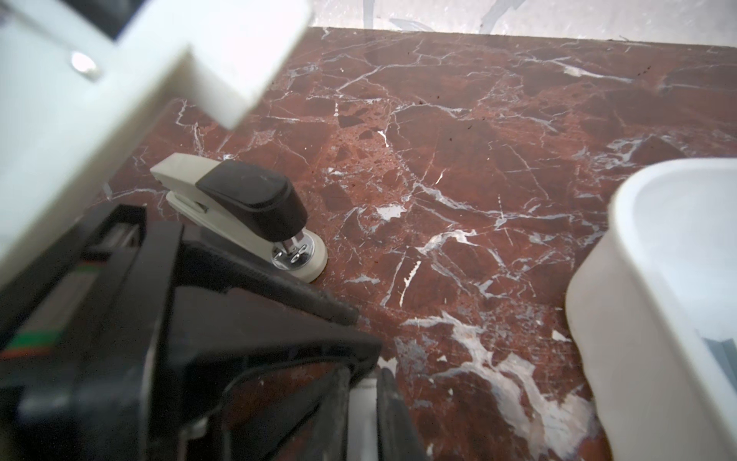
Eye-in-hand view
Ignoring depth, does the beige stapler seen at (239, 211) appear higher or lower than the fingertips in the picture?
In the picture, the beige stapler seen at (239, 211) appears higher than the fingertips.
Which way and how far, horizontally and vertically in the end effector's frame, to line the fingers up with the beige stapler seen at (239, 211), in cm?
The in-plane displacement from the gripper axis to the beige stapler seen at (239, 211) amounts to 5.9 centimetres to the left and 3.7 centimetres up.
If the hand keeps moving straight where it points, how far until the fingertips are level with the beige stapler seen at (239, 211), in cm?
Measured along the approach axis, the fingertips are short of the beige stapler seen at (239, 211) by 6.1 centimetres.
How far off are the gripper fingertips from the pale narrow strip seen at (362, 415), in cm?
The distance separating the pale narrow strip seen at (362, 415) from the fingertips is 1.1 centimetres.
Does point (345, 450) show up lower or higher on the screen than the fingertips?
Point (345, 450) is lower in the photo.
